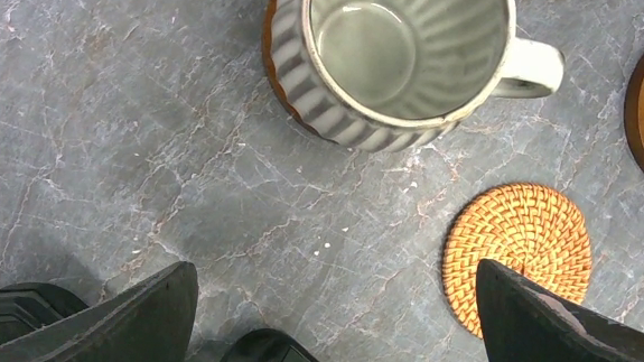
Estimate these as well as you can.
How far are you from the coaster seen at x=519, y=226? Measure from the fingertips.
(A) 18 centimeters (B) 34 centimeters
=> (A) 18 centimeters
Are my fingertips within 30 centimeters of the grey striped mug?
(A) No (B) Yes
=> (B) Yes
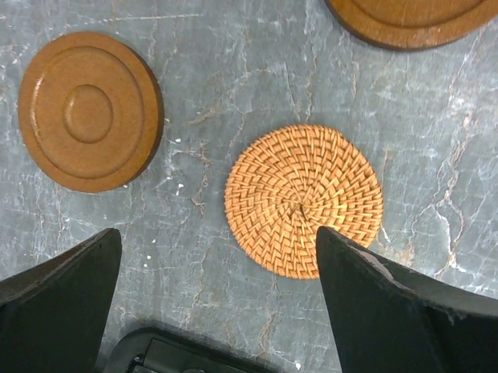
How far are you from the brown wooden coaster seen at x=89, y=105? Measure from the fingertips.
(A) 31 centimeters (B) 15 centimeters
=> (B) 15 centimeters
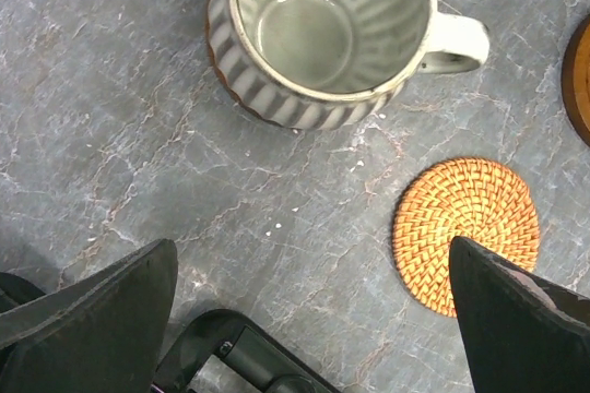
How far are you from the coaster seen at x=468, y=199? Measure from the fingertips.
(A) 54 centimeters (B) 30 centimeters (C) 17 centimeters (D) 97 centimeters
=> (C) 17 centimeters
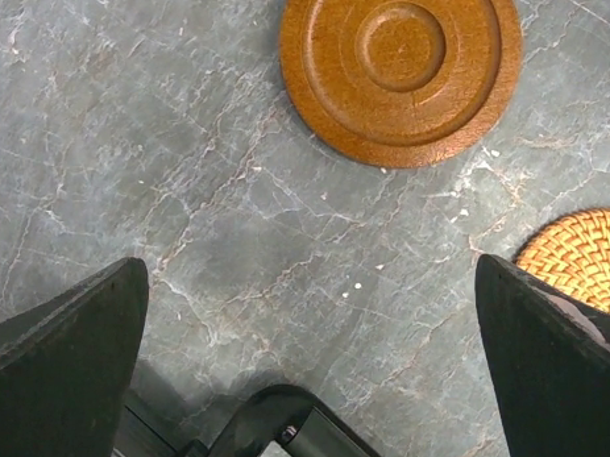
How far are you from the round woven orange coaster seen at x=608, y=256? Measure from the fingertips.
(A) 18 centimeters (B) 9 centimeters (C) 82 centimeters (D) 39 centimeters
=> (A) 18 centimeters
